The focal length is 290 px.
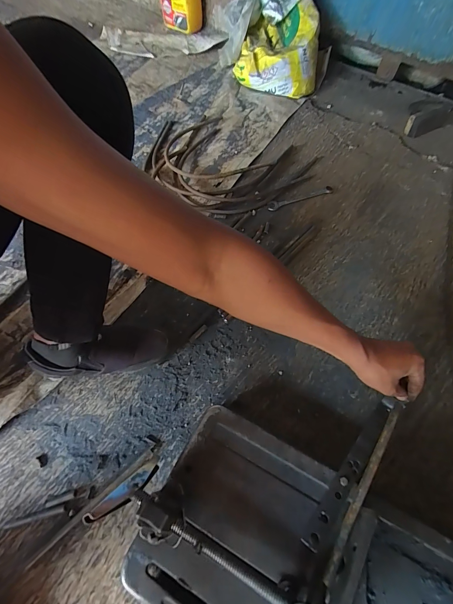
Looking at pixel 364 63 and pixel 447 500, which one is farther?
pixel 364 63

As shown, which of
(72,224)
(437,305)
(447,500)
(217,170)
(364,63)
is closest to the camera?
(72,224)

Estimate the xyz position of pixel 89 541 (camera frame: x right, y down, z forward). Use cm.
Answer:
(-20.7, 36.2, 43.9)

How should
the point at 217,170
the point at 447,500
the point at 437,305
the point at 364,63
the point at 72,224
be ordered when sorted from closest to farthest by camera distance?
1. the point at 72,224
2. the point at 447,500
3. the point at 437,305
4. the point at 217,170
5. the point at 364,63

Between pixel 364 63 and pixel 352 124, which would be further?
pixel 364 63

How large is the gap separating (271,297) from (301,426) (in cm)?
31.7

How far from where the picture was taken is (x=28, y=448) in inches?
20.02

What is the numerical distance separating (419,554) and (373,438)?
0.138m

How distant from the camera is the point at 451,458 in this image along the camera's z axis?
49.3 centimetres

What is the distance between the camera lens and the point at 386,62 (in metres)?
1.043

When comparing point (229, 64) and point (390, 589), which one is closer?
point (390, 589)

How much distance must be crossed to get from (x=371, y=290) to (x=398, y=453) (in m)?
0.323

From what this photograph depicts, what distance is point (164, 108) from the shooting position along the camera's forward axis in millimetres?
1035

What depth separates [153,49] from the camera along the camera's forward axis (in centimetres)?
119.4

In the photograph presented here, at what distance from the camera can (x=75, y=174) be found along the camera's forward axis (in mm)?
177

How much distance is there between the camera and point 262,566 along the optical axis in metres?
0.370

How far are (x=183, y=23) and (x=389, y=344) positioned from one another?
1.548 metres

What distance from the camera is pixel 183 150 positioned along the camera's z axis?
0.890 metres

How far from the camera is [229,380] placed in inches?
22.17

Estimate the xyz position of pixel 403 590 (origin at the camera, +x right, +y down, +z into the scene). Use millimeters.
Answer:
(219, 357, 360)

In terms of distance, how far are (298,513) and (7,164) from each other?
0.493 meters

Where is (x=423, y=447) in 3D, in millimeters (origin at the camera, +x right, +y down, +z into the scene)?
(339, 251, 500)

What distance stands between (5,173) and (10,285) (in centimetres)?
63.7
